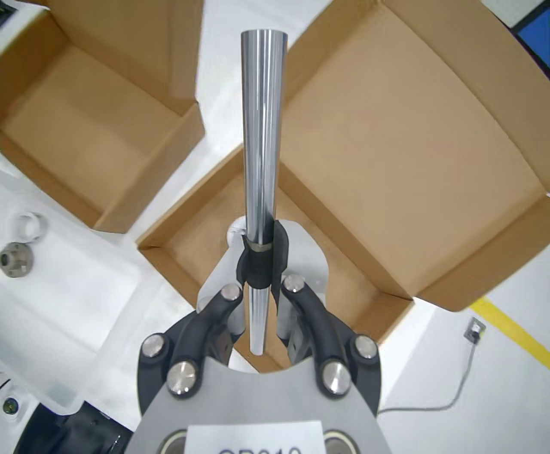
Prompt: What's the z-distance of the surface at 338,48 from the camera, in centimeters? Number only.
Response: 23.1

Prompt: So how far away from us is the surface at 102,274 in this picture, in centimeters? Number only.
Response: 30.2

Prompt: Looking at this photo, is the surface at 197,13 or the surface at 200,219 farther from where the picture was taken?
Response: surface at 200,219

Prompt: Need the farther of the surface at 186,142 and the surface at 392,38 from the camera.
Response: surface at 186,142

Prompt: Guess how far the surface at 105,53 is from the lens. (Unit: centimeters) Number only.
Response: 29.8

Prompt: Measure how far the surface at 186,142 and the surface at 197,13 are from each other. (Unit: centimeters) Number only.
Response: 15.6

